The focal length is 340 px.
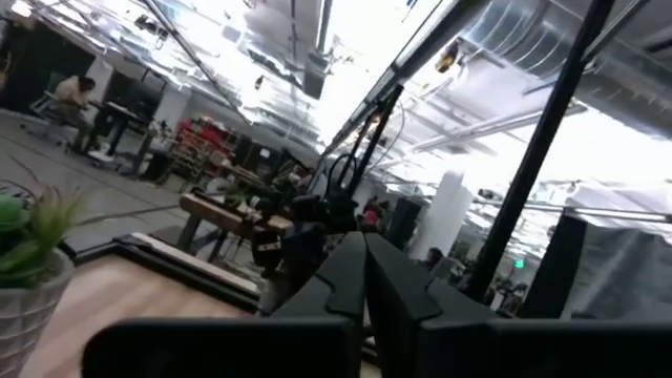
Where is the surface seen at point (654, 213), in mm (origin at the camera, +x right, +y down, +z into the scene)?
(3271, 227, 3482)

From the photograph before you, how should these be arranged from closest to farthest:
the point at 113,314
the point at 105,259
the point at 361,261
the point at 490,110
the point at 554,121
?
the point at 361,261
the point at 113,314
the point at 105,259
the point at 554,121
the point at 490,110

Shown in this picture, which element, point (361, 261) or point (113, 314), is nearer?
point (361, 261)

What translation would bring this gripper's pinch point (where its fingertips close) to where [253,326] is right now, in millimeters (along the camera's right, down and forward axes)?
(-19, -5, -75)

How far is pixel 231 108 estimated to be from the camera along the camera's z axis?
4.708 m

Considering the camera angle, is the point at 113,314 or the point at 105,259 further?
the point at 105,259

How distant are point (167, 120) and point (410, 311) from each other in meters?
5.094

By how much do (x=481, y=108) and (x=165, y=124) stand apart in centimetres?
393.5

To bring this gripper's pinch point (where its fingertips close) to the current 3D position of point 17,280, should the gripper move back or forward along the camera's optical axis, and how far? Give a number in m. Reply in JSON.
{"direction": "forward", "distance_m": 0.144}

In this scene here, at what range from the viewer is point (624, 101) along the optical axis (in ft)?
6.428

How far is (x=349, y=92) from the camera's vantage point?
454.8 centimetres

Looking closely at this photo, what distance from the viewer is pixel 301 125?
480.7 cm

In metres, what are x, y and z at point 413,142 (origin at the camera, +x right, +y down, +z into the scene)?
(0.990, -0.658, 4.522)

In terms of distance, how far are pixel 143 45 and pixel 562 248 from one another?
205.32 inches

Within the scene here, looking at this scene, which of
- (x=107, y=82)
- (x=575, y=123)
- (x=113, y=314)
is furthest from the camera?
(x=107, y=82)

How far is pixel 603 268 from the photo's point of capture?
1.937 meters

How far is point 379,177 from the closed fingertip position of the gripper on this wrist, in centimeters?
459.6

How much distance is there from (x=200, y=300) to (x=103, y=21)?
16.965 ft

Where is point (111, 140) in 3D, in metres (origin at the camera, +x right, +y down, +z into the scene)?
(-2.850, -0.648, 4.233)

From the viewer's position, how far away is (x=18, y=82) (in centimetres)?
377.9

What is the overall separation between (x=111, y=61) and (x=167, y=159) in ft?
4.877

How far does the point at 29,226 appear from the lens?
0.268m

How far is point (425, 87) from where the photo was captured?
367.1 cm

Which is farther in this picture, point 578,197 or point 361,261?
point 578,197

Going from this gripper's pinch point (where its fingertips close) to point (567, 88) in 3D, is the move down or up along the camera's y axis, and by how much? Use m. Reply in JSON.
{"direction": "up", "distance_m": 0.232}

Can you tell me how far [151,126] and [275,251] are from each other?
455.2 centimetres

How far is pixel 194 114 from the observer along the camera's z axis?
4599 millimetres
